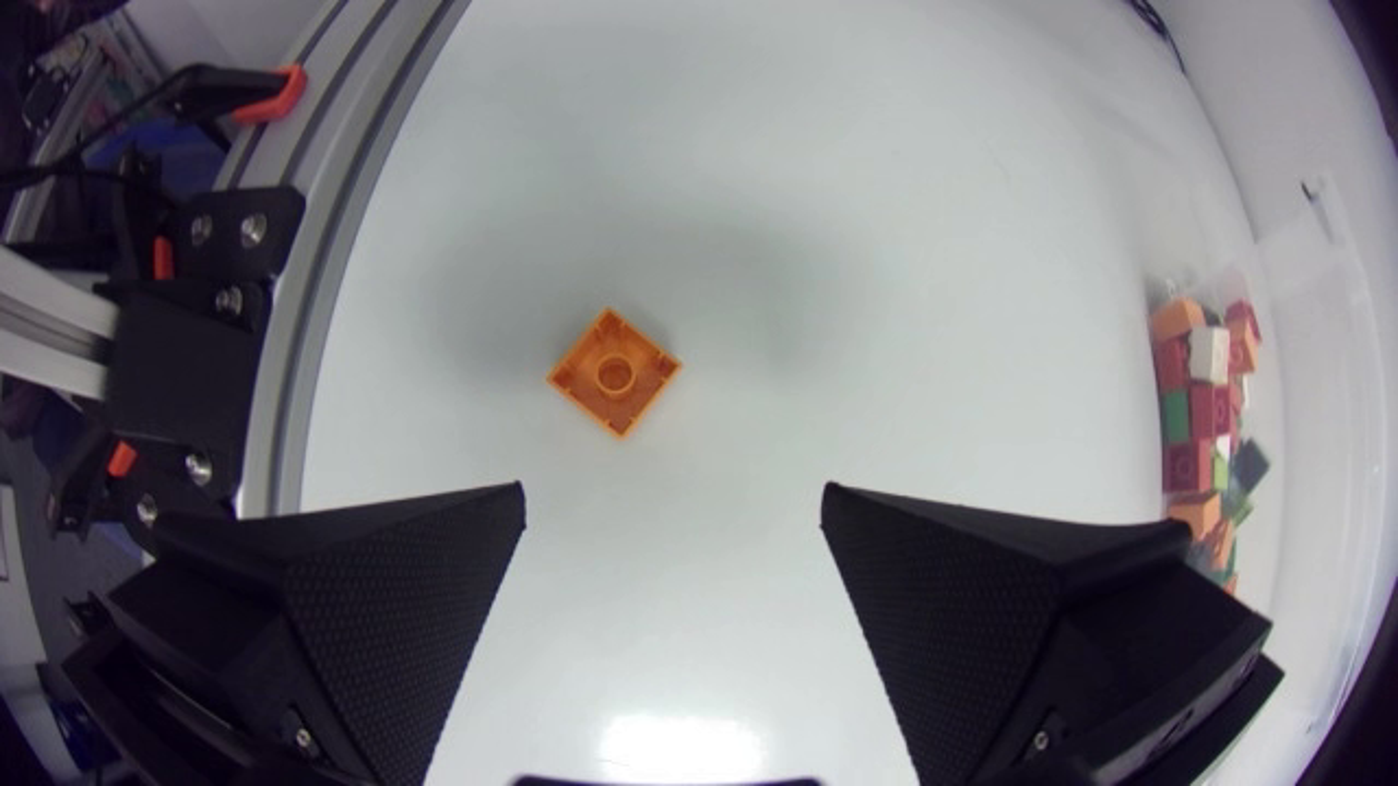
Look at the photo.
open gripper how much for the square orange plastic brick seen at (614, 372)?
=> 3.2 cm.
